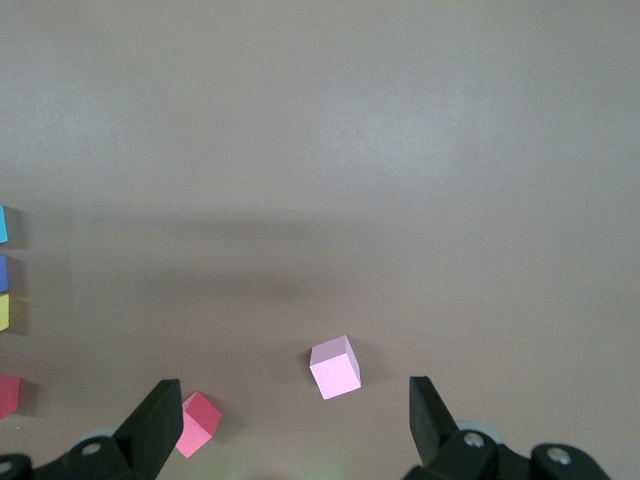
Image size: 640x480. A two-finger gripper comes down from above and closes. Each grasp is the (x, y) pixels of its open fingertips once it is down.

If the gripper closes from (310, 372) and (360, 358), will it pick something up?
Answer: Yes

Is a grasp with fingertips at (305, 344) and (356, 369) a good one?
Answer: No

